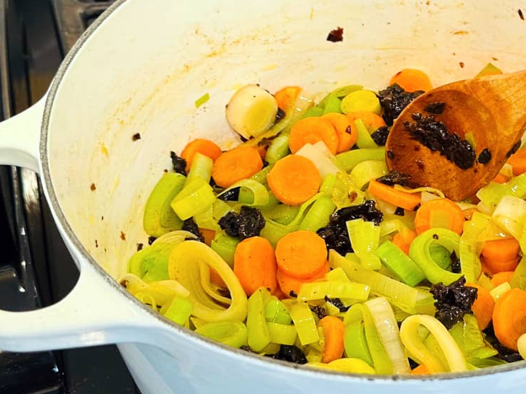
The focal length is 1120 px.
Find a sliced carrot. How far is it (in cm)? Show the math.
Position in the image: (514, 316)
Opposite edges: (502, 345), (524, 291)
Size in the image = √((524 - 502)² + (345 - 291)²) = 58 px
Real size ≈ 2.2 cm
Depth = focal length · real size / size in the image = 1120 · 2.2 / 58 = 42.5 cm
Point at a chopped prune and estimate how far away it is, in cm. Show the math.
Position in the image: (441, 140)
Opposite edges: (408, 121), (473, 163)
Size in the image = √((473 - 408)² + (163 - 121)²) = 77 px
Real size ≈ 3.3 cm
Depth = focal length · real size / size in the image = 1120 · 3.3 / 77 = 48.0 cm
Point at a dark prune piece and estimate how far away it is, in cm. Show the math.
Position in the image: (340, 228)
Opposite edges: (324, 242), (374, 205)
Size in the image = √((374 - 324)² + (242 - 205)²) = 62 px
Real size ≈ 2.6 cm
Depth = focal length · real size / size in the image = 1120 · 2.6 / 62 = 47.0 cm
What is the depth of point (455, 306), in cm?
41.4
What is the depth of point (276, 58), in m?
0.503
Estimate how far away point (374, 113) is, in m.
0.509
